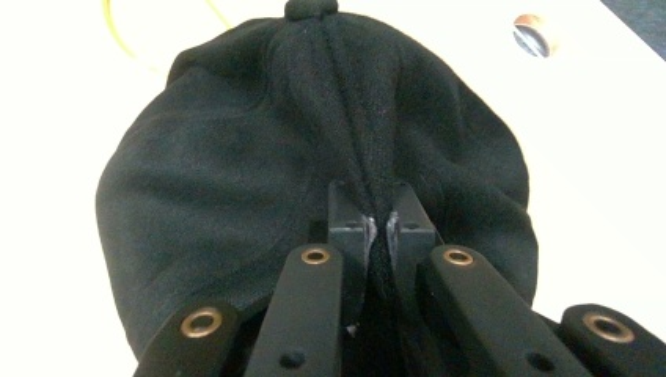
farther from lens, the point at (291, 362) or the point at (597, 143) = The point at (597, 143)
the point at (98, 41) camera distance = 27cm
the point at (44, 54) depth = 27cm
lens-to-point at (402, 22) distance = 31cm
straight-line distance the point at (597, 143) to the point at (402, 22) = 21cm
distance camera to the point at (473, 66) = 31cm
